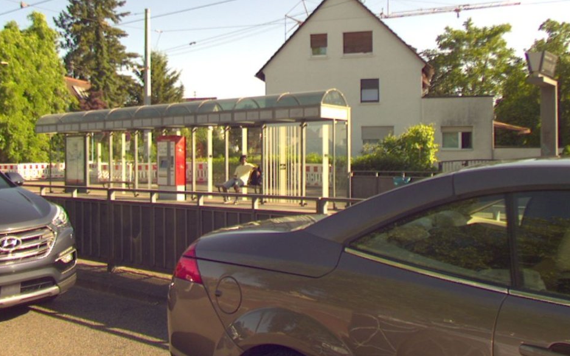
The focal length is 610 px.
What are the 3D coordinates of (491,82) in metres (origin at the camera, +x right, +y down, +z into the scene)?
(19.69, -9.01, 60.27)

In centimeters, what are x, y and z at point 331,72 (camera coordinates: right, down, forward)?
(271, -619, 3662)

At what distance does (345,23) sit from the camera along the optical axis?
36322 millimetres

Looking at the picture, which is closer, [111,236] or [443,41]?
[111,236]

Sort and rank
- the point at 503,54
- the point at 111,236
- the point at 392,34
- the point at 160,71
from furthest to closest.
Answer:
the point at 160,71, the point at 503,54, the point at 392,34, the point at 111,236

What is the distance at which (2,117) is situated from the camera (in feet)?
139

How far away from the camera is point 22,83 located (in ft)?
144

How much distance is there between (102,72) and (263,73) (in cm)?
2291

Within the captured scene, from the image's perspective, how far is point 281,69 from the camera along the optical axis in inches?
1462

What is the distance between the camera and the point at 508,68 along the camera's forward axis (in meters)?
54.8

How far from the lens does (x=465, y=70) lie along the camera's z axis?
60.0m

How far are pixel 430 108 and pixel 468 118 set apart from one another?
2.07m

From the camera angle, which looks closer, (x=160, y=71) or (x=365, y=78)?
(x=365, y=78)

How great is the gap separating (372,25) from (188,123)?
71.4 ft

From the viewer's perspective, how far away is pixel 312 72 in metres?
36.8

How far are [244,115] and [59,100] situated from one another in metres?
36.6

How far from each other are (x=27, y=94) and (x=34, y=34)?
5716 mm

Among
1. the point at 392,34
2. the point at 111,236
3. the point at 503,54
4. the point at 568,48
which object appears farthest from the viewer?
the point at 503,54

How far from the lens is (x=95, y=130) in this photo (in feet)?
64.5

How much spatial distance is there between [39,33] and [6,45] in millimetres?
3948

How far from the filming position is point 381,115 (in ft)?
119

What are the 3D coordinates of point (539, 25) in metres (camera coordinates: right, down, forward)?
(18.19, -10.74, 45.40)

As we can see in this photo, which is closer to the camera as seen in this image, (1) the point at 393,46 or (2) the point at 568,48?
(1) the point at 393,46
